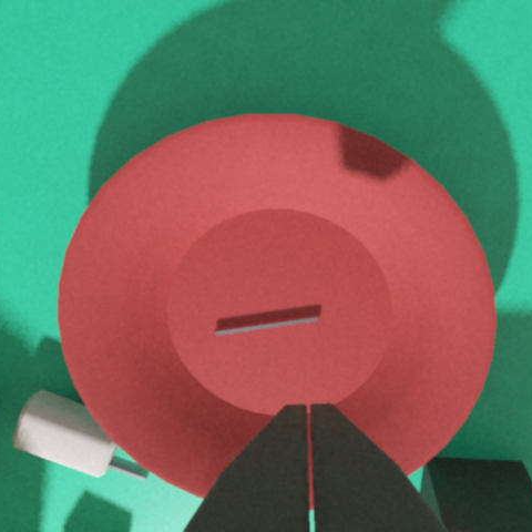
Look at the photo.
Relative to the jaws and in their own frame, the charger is 96mm to the left, 41mm down and 40mm forward.
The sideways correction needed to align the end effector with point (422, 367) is 45mm to the right.
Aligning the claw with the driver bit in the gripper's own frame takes 15mm to the left and 5mm up.
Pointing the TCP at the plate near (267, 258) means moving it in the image up.
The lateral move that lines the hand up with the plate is 14mm to the left.
